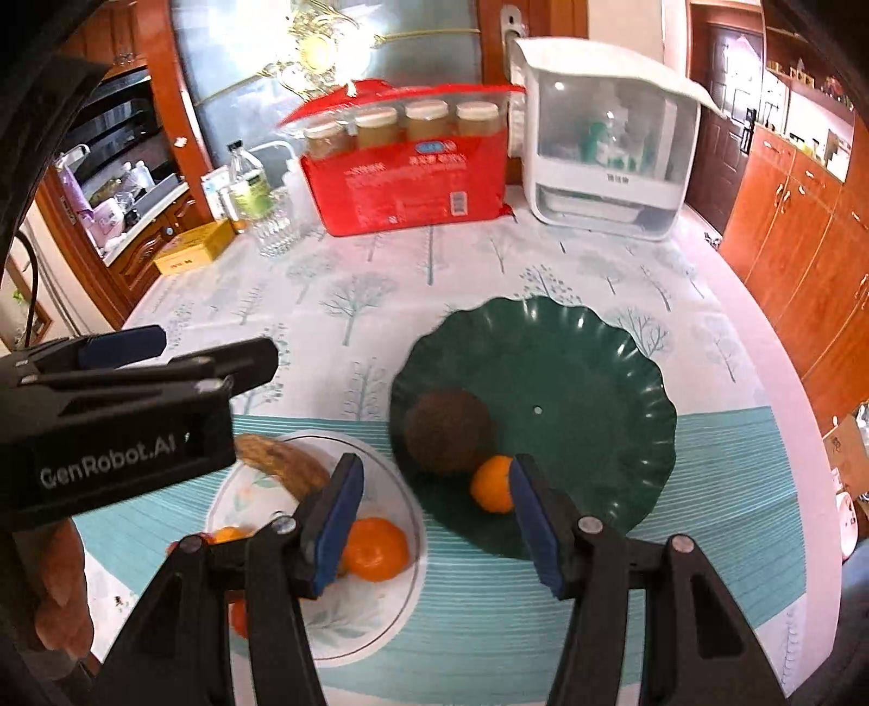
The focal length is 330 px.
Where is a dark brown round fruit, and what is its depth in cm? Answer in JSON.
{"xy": [448, 427], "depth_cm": 21.0}
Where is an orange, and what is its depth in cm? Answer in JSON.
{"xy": [490, 484], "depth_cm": 20.7}
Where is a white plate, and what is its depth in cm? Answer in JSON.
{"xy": [357, 616], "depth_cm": 18.7}
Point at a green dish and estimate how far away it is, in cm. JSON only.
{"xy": [565, 383], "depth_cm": 27.9}
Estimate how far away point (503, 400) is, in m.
0.28
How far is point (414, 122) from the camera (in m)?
0.34
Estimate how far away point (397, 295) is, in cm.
38.1
